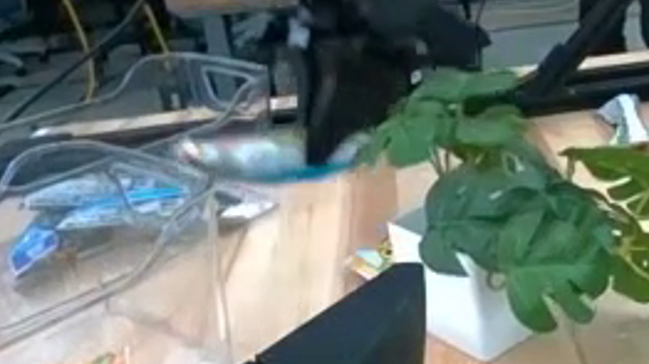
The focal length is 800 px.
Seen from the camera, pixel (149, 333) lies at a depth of 0.502 metres.
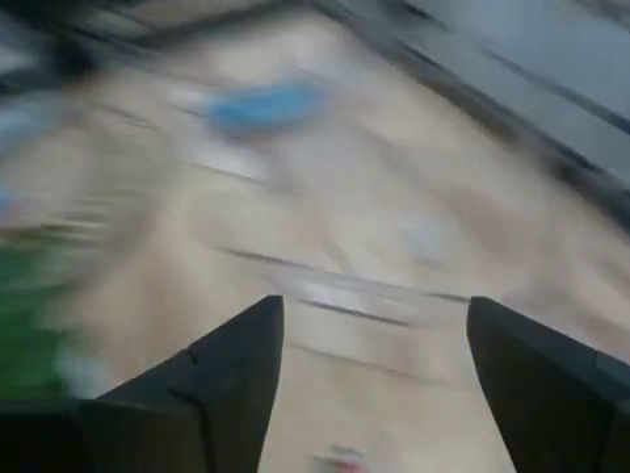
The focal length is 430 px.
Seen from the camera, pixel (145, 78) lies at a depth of 0.580 metres.
